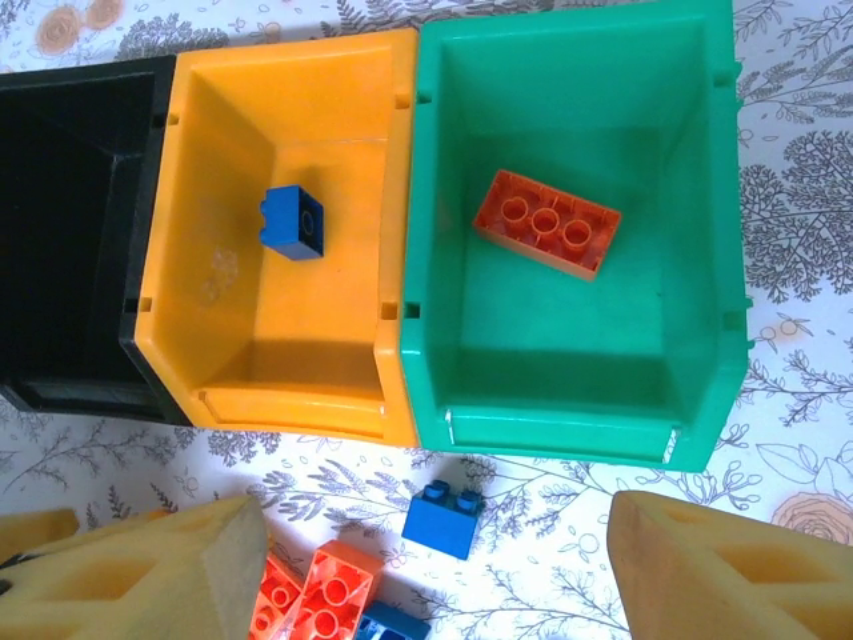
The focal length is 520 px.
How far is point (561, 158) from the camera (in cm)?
27.2
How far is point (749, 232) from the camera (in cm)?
24.9
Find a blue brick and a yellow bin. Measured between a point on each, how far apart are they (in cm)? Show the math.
Blue brick: pixel (295, 220), depth: about 26.8 cm
Yellow bin: pixel (321, 122), depth: about 28.1 cm
Difference across the image: about 5.7 cm
Depth difference = 28.1 - 26.8 = 1.3 cm
Distance = sqrt(difference across the image^2 + depth difference^2) = sqrt(5.7^2 + 1.3^2) = 5.8 cm
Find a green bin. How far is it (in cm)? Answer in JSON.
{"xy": [693, 200], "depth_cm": 20.4}
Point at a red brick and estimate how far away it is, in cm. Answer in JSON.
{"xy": [547, 224], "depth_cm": 25.3}
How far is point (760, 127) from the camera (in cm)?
25.5
